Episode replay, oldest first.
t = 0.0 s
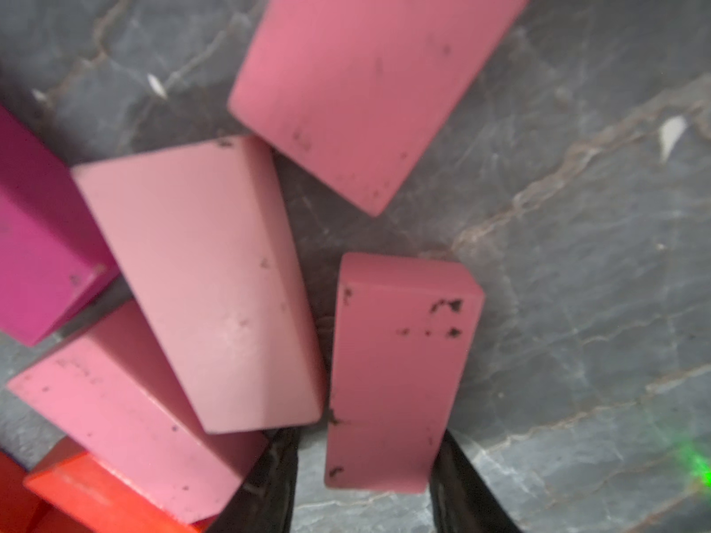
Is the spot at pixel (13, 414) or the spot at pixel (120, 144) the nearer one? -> the spot at pixel (120, 144)
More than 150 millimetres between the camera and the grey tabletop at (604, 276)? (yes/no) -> no
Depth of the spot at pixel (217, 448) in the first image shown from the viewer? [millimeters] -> 77 millimetres
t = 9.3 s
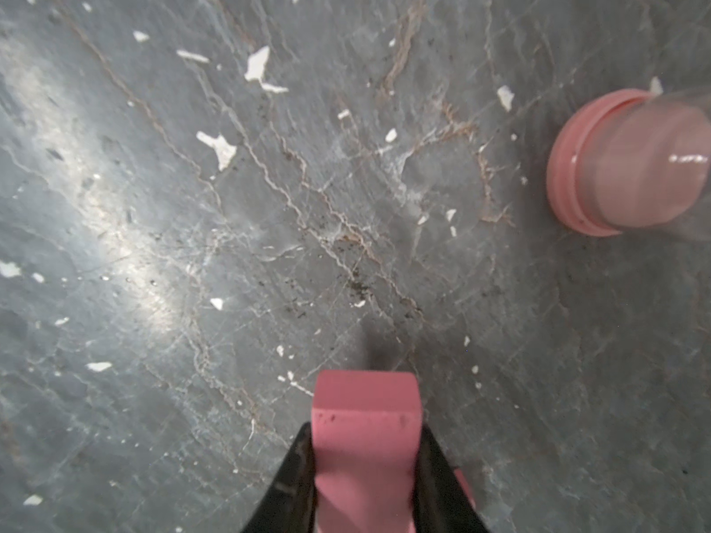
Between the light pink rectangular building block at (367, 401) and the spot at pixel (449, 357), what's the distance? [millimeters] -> 56 millimetres
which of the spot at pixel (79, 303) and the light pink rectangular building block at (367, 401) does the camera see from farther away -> the spot at pixel (79, 303)
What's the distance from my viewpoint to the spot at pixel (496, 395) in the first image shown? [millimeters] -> 85 millimetres
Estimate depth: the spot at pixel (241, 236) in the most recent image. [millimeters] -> 101 millimetres
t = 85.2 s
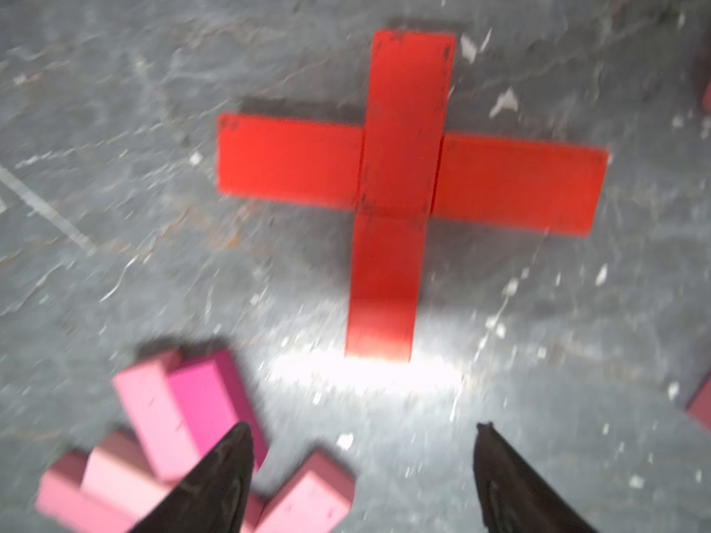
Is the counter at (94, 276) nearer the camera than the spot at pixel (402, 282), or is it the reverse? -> the spot at pixel (402, 282)
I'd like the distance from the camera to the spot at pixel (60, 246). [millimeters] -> 164 millimetres
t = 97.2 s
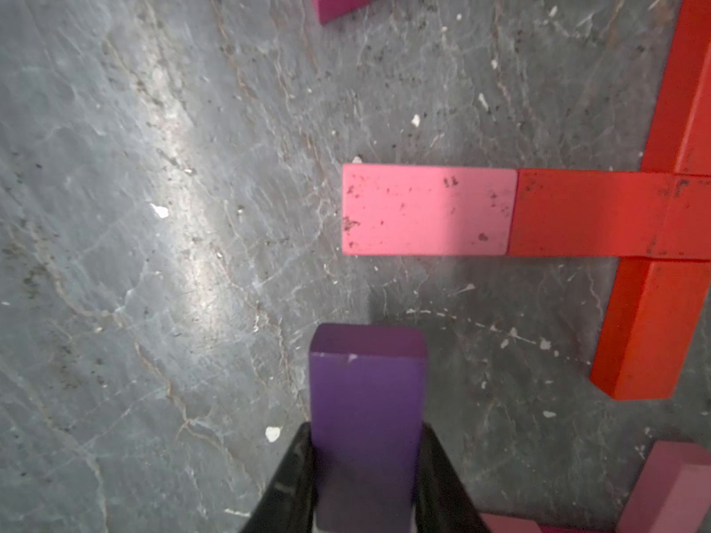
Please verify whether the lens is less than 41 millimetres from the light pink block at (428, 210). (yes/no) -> no
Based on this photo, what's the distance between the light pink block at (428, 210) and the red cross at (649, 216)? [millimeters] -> 87 millimetres
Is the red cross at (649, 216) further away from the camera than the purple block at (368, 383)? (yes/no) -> yes
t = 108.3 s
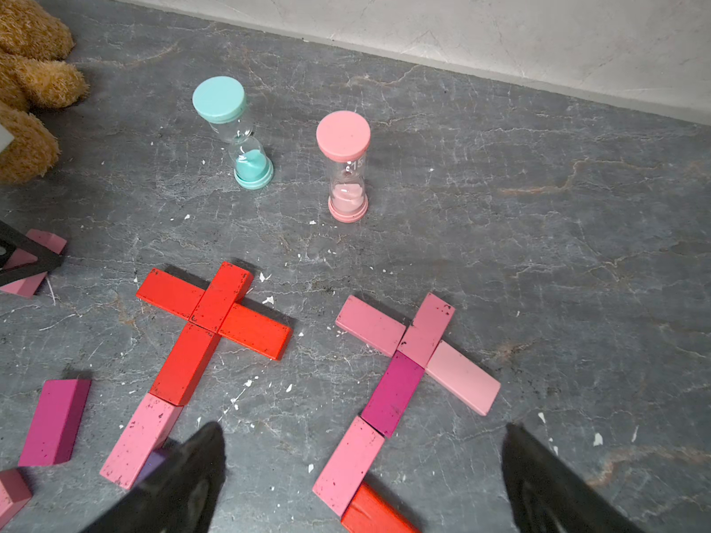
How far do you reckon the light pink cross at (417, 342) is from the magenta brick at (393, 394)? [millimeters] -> 46 millimetres
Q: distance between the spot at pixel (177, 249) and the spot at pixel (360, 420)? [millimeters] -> 244 millimetres
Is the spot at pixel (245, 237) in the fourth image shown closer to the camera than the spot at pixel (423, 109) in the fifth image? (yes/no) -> yes
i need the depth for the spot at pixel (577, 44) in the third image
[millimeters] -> 113 millimetres
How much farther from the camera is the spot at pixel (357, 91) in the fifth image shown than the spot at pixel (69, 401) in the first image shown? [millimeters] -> 320 millimetres
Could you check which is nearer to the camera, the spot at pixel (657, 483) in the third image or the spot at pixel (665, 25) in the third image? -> the spot at pixel (665, 25) in the third image
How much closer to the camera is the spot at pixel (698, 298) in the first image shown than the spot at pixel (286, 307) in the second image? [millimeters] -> 38 millimetres
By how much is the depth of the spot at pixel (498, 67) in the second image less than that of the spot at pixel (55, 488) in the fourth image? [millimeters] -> 39 millimetres
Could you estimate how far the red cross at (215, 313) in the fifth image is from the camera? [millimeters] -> 278 millimetres
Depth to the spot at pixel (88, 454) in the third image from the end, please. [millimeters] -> 192 millimetres
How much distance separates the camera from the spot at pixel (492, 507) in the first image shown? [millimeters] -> 61 millimetres
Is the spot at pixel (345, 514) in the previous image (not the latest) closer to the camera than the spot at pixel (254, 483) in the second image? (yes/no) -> yes
